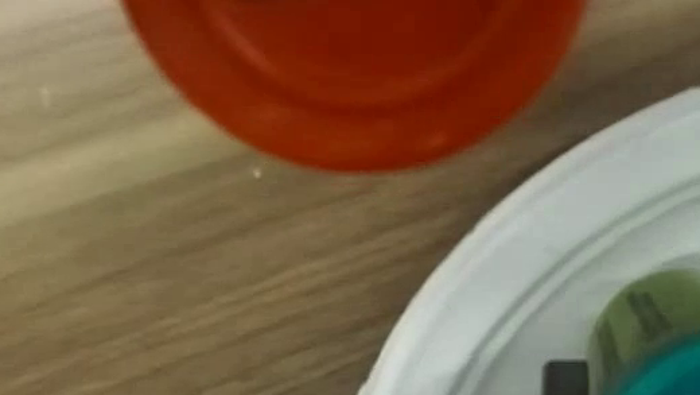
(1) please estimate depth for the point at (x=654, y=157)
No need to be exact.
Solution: 18 centimeters
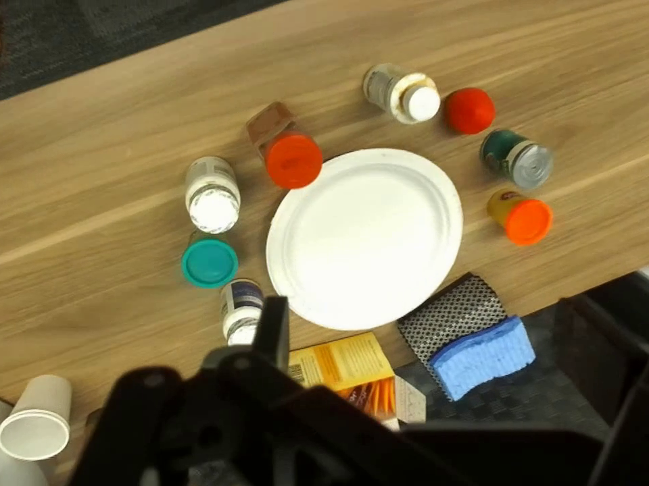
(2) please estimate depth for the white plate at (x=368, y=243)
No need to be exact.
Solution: 55 centimeters
